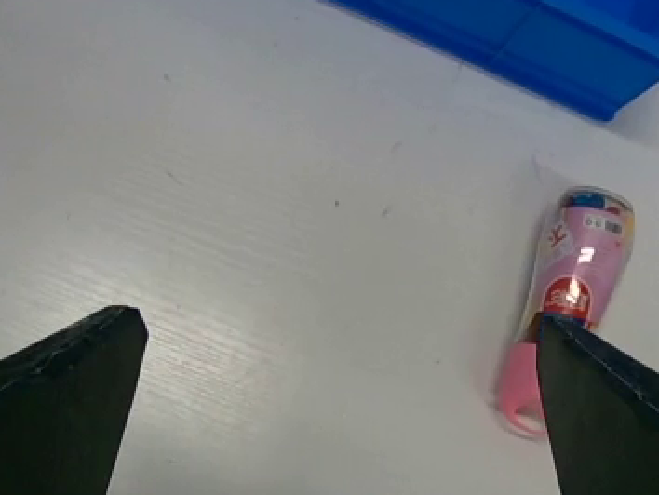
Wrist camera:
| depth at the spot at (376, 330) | 39.1 cm |
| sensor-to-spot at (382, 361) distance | 38.8 cm |
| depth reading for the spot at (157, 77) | 40.3 cm |
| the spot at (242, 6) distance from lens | 42.2 cm |
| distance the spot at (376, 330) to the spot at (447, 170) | 10.3 cm |
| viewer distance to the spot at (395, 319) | 39.5 cm |
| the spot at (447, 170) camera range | 42.2 cm |
